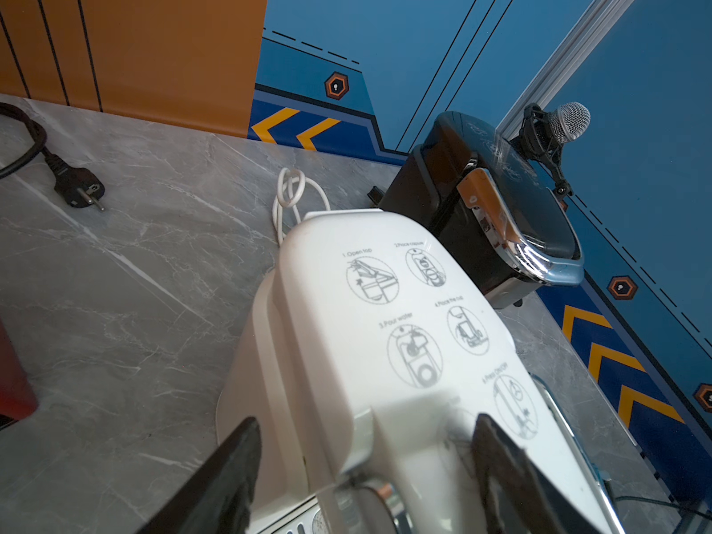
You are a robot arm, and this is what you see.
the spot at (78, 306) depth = 28.6 centimeters
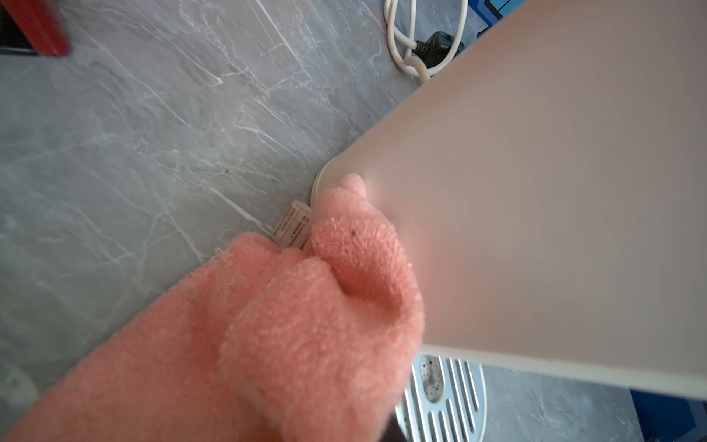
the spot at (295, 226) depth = 15.3 centimeters
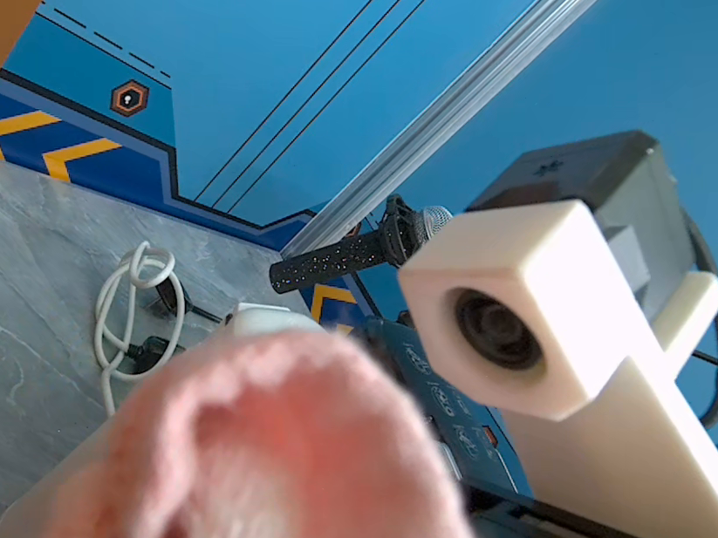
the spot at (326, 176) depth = 95.7 centimeters
